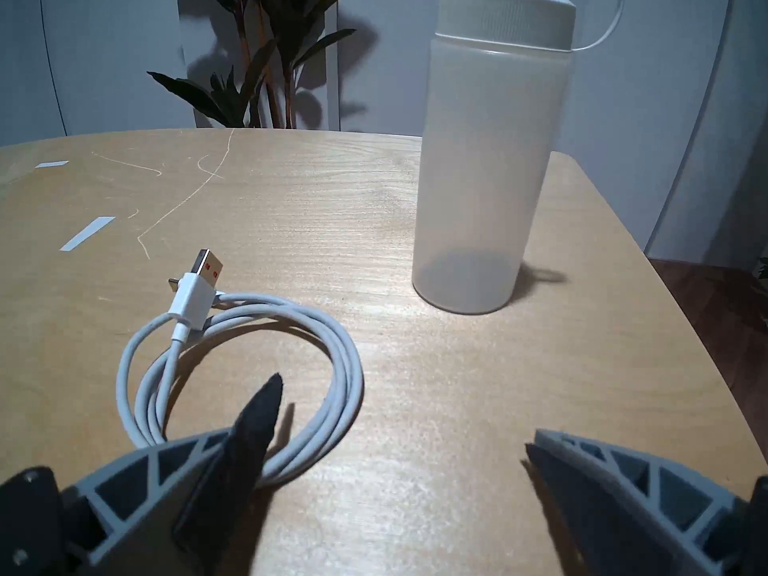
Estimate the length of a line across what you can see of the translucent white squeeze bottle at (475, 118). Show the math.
True size ~ 4.8 cm
Endpoints: (426, 114), (560, 126)
Apparent size = sqrt((560 - 426)**2 + (126 - 114)**2) = 135 px
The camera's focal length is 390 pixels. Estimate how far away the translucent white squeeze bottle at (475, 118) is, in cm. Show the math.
Distance from the camera = focal length * true size / apparent size = 390 * 4.8 / 135 = 13.9 cm
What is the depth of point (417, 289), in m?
0.190
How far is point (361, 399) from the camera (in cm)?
14.2
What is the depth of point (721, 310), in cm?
149.7
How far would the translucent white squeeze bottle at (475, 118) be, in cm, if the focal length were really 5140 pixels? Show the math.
Distance from the camera = focal length * true size / apparent size = 5140 * 4.8 / 135 = 182.8 cm
